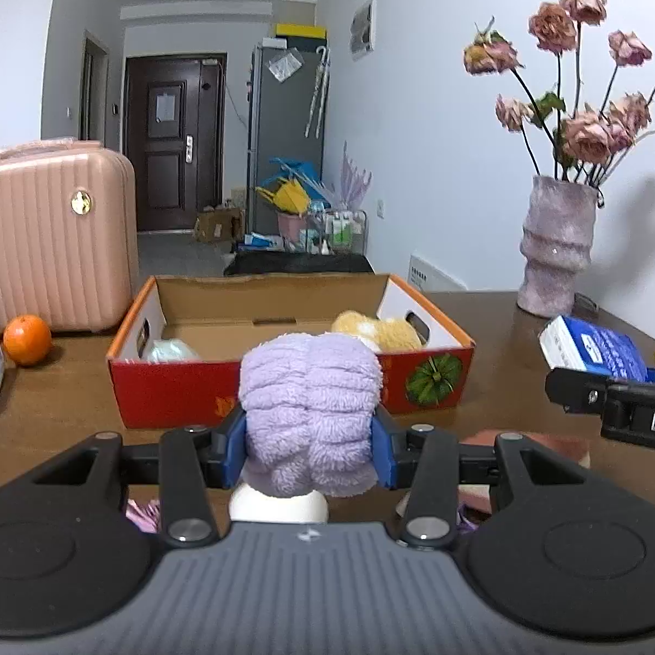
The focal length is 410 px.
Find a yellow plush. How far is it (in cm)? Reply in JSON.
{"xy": [383, 335], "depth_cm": 42.1}
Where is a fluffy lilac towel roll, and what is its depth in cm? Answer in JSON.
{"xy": [308, 392], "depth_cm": 13.5}
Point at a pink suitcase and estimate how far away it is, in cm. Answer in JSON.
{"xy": [35, 230], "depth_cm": 40.8}
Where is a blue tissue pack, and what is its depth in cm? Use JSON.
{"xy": [572, 343], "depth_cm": 18.2}
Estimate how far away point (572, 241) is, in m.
0.559
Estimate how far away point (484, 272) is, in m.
1.166
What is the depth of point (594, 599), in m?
0.034
